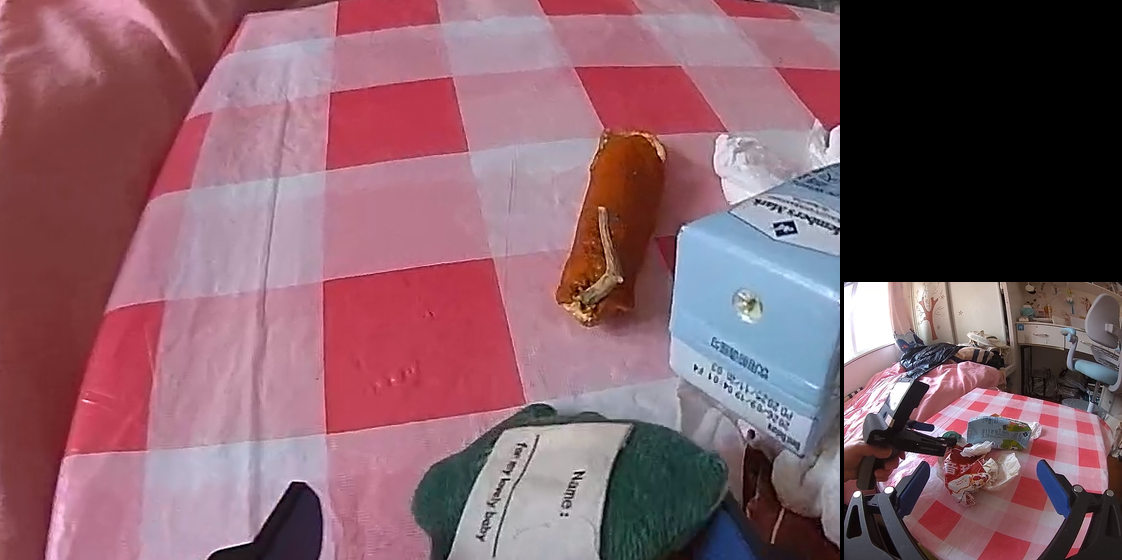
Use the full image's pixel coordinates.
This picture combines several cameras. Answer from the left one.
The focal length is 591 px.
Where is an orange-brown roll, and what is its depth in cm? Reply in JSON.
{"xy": [613, 227], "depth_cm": 17.7}
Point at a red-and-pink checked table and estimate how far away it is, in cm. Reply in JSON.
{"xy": [392, 309], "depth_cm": 17.9}
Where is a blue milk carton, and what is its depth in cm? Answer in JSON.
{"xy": [803, 281], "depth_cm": 10.2}
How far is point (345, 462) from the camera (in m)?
0.151
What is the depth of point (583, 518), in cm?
10.0
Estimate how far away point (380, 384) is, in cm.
16.4
